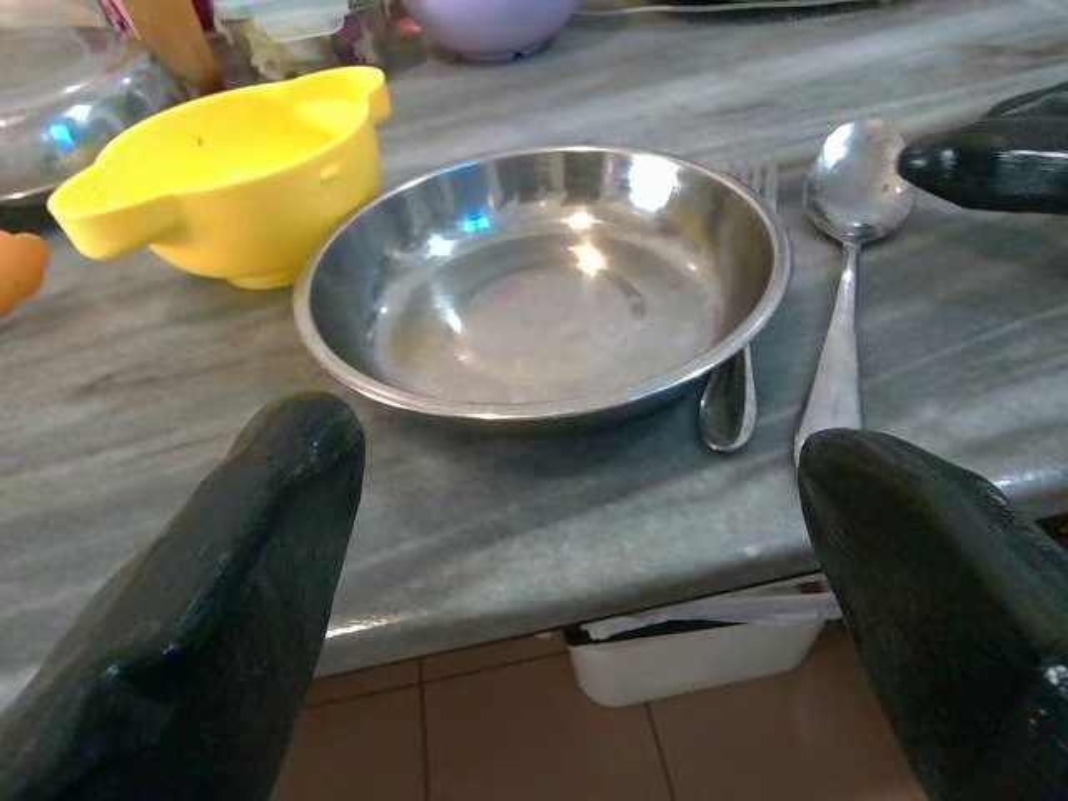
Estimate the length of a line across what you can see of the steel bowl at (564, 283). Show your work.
Actual size ≈ 15.2 cm
Opposite edges: (294, 303), (788, 268)
Apparent size = √((788 - 294)² + (303 - 268)²) = 495 px
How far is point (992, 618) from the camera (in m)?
0.063
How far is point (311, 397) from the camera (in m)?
0.093
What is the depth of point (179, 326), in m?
0.259
